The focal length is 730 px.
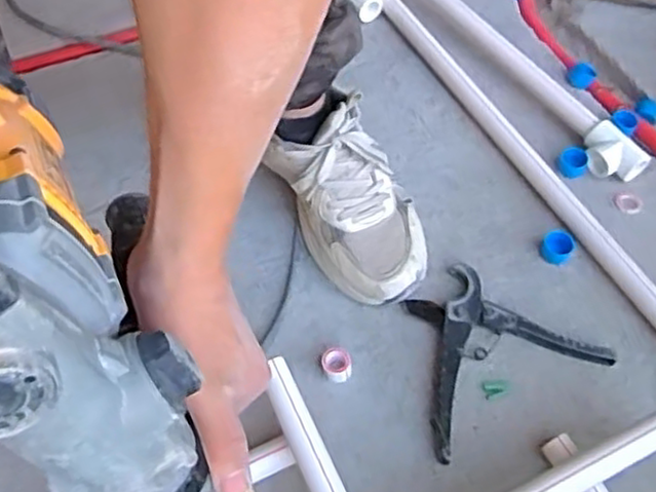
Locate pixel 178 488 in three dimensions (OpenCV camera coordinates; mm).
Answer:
(-76, 122, 370)

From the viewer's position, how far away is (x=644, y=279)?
69.7 cm

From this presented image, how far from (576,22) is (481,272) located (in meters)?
0.448

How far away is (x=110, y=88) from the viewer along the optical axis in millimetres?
957

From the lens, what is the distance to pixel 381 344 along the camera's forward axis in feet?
2.243

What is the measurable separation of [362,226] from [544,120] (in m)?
0.295

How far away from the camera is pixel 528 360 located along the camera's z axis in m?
0.681

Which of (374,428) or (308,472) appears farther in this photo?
(374,428)

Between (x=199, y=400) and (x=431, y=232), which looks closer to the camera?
(x=199, y=400)

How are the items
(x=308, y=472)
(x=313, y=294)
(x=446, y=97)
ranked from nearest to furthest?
(x=308, y=472) < (x=313, y=294) < (x=446, y=97)

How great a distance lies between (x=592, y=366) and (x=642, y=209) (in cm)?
19.6

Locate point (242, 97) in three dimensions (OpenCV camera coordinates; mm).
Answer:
(-39, -68, 328)

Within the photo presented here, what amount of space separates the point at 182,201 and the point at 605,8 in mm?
802

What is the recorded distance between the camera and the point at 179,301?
0.384 m

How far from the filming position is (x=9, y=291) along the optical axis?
25.2cm

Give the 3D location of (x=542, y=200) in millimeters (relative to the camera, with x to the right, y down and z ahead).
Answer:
(228, -49, 778)

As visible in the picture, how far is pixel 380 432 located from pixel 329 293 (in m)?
0.148

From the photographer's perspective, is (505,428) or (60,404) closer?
(60,404)

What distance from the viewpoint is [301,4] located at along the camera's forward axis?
0.999 feet

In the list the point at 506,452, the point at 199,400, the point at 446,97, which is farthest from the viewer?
the point at 446,97

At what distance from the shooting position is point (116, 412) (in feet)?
1.049

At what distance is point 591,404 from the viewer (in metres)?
0.662

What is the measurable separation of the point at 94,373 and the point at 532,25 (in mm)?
832
